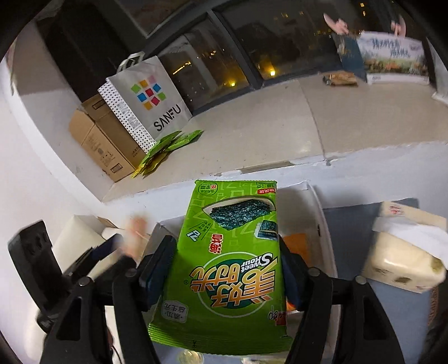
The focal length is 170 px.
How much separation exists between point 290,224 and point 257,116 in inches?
11.51

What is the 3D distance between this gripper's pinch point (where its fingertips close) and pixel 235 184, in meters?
0.046

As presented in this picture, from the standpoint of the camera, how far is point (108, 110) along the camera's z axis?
54.3 centimetres

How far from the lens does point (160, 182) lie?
0.429 metres

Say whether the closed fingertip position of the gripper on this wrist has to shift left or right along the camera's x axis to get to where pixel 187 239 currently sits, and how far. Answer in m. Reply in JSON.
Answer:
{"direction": "left", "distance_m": 0.023}

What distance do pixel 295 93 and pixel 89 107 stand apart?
75.0 centimetres

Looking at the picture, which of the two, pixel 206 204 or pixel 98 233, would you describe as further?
pixel 98 233

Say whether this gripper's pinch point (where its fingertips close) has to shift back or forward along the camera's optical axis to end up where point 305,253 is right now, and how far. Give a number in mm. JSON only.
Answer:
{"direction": "forward", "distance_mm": 100}

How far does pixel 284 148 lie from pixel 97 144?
2.396 ft

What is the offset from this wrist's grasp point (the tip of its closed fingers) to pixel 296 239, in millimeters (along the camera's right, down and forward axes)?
(122, 37, 124)

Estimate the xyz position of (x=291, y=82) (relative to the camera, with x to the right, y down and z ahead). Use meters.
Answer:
(0.269, -0.423, 0.511)

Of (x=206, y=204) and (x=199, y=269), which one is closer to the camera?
(x=199, y=269)

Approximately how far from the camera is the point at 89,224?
1.050 meters

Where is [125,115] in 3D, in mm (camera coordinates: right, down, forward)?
(-387, -319, 571)

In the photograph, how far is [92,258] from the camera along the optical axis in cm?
18.2

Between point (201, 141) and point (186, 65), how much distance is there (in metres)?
0.501

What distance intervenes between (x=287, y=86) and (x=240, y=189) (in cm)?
55.7

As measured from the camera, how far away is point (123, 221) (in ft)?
2.652

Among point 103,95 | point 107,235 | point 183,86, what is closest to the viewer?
point 103,95

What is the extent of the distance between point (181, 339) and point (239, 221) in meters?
0.081

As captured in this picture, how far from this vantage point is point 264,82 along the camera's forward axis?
0.613m

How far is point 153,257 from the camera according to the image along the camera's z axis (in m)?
0.088

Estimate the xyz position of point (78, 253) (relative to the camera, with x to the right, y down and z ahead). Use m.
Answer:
(-1.003, 0.425, 0.848)

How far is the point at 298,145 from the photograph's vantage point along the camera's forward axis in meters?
0.256

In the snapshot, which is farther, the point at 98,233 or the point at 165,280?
the point at 98,233

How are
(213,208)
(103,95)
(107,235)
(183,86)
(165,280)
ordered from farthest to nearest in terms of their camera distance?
(107,235), (183,86), (103,95), (213,208), (165,280)

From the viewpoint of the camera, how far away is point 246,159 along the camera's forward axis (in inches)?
11.81
